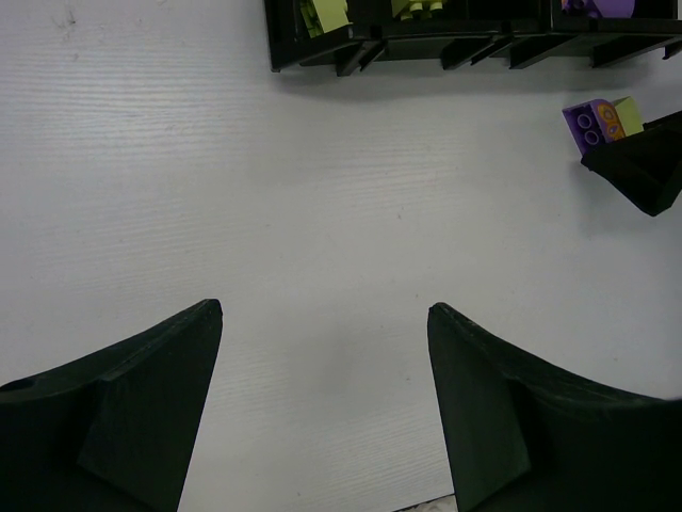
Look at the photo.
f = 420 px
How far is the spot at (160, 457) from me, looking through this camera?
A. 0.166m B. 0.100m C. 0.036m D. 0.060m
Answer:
B
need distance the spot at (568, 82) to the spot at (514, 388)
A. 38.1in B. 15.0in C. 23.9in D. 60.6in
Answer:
B
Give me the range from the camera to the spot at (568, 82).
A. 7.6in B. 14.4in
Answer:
B
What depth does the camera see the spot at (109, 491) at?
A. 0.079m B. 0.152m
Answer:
A
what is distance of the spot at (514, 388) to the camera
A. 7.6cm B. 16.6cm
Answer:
A
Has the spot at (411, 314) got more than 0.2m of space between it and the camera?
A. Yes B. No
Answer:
A
